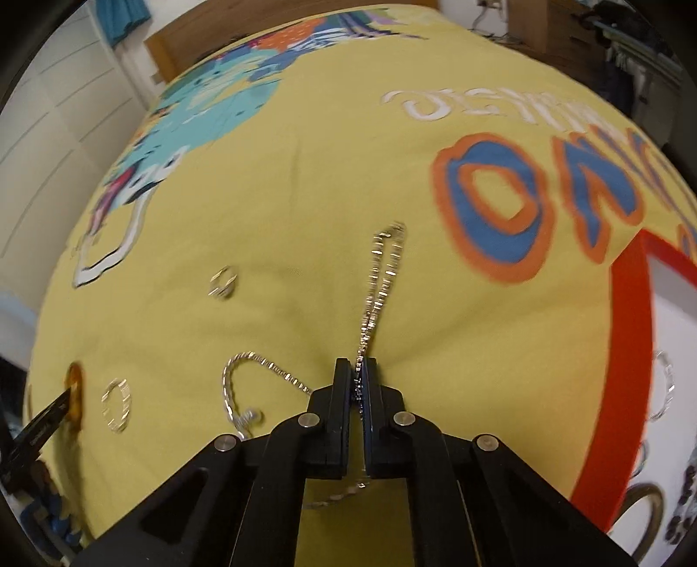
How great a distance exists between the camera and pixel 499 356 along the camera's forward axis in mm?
98

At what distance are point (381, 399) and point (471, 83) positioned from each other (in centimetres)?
34.4

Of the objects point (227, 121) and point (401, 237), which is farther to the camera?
point (227, 121)

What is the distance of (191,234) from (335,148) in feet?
0.416

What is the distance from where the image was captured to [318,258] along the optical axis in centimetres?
13.5

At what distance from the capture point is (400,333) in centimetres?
11.1

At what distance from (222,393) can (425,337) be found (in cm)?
9.9

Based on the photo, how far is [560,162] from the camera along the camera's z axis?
0.129 m

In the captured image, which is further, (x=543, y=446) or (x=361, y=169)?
(x=361, y=169)

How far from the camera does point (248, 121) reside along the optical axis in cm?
26.0

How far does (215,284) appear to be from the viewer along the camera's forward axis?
145mm

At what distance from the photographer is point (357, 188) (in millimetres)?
153

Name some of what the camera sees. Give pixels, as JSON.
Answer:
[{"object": "silver chain", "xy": [379, 284]}]

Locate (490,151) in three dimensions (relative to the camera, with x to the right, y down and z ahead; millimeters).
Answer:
(94, -101, 149)

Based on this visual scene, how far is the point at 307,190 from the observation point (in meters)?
0.161

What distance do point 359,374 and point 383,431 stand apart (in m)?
0.032

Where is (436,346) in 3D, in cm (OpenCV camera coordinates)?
(3.3, 2.0, 10.5)

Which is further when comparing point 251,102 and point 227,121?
point 251,102
